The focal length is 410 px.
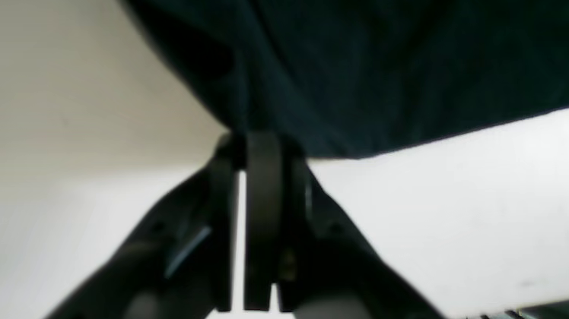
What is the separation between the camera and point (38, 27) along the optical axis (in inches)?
6.25

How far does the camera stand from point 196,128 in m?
0.167

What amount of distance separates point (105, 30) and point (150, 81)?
0.027 meters

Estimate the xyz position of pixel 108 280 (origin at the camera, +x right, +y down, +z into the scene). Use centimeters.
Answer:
(-3.0, 2.0, 6.6)

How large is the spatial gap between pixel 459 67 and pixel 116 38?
141 millimetres

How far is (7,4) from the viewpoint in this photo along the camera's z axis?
0.157 metres

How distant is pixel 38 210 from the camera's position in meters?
0.157

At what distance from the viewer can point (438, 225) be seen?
18.3 centimetres

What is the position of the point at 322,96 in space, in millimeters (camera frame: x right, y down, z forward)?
(14, -24, 161)

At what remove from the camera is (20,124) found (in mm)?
157

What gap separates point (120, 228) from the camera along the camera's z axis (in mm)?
161

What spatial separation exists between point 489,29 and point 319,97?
8.4cm

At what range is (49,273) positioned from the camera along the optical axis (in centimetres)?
15.6

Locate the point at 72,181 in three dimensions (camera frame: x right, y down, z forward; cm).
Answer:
(-8.5, 0.9, 15.9)

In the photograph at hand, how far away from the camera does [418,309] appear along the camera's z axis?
0.066 m

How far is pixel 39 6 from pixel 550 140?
0.221 meters

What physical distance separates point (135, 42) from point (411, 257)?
0.479 feet

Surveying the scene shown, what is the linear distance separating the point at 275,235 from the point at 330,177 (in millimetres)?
87
